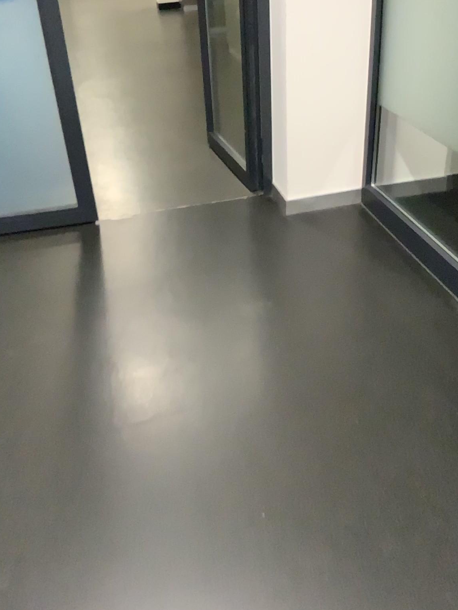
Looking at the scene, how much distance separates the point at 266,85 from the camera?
10.0ft

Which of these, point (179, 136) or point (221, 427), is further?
point (179, 136)

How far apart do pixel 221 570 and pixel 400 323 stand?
3.84 ft

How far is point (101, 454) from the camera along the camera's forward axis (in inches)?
75.1

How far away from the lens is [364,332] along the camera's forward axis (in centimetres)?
232

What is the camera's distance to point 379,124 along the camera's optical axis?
10.0 feet

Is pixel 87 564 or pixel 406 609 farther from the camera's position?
pixel 87 564

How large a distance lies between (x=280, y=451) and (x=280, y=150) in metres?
1.74

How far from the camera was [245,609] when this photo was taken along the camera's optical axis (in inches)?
58.4

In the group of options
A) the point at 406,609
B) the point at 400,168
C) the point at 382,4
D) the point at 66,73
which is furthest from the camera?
the point at 400,168

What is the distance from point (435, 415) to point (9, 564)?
4.13ft

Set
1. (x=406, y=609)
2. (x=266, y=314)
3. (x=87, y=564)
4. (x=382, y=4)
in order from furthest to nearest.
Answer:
1. (x=382, y=4)
2. (x=266, y=314)
3. (x=87, y=564)
4. (x=406, y=609)

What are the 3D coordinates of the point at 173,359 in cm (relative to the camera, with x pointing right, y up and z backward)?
(-19, -19, -226)

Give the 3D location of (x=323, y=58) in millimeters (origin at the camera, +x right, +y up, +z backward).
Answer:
(425, 1118, -2850)

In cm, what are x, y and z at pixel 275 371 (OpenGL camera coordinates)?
(16, -22, -218)

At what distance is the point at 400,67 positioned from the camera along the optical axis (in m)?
2.86

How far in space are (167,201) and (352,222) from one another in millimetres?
1019

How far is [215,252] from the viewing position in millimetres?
2902

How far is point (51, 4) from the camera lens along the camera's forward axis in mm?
2734

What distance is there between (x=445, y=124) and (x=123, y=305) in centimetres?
142

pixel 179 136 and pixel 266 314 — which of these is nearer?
pixel 266 314

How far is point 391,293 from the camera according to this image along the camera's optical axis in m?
2.52

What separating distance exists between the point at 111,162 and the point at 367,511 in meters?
2.87
